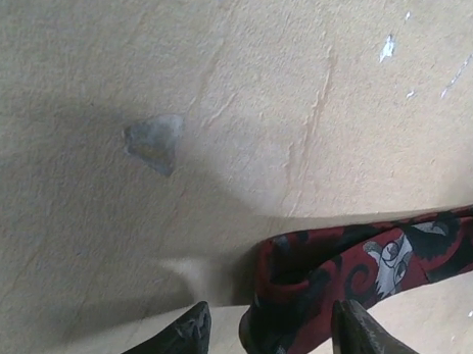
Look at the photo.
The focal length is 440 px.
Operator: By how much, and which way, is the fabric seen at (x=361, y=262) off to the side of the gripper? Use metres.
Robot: Right 0.030 meters
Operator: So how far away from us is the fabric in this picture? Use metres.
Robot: 0.168 meters
